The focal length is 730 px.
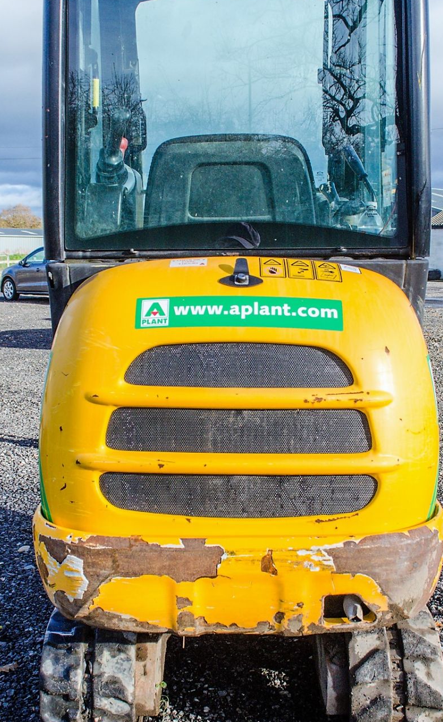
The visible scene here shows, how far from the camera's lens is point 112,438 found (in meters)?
2.21

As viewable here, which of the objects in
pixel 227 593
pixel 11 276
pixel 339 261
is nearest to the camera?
pixel 227 593

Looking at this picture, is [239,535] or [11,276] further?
[11,276]

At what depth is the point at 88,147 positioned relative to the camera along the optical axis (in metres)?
2.76

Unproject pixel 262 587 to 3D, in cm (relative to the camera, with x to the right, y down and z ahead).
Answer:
(12, 64, 215)

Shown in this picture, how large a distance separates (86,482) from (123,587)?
32 centimetres

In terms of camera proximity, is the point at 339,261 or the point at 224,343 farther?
the point at 339,261

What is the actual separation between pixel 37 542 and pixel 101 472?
329mm

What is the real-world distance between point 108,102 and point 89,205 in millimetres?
423

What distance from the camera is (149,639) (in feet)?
8.12

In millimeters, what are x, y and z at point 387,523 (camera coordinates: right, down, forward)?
(489, 475, 2199)

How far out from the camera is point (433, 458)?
2.28 m

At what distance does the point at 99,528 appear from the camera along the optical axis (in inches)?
87.4

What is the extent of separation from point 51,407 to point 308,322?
823 millimetres

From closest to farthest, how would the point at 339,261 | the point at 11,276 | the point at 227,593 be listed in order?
the point at 227,593, the point at 339,261, the point at 11,276

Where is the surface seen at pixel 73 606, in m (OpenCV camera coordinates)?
(-0.44, 0.72, 2.25)

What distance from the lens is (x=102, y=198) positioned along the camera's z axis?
2783 mm

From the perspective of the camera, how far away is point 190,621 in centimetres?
221

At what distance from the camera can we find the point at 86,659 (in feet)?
8.04

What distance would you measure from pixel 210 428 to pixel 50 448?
0.50m

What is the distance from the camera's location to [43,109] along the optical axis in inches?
105

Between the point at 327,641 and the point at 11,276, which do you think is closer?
the point at 327,641

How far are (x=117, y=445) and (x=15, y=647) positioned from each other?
1473mm
